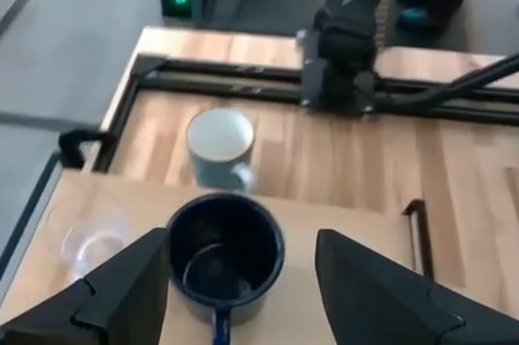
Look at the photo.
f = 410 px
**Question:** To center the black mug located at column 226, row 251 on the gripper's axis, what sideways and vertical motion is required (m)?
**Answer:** right by 0.002 and down by 0.155

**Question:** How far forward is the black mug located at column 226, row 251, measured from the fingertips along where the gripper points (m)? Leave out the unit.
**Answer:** 0.268

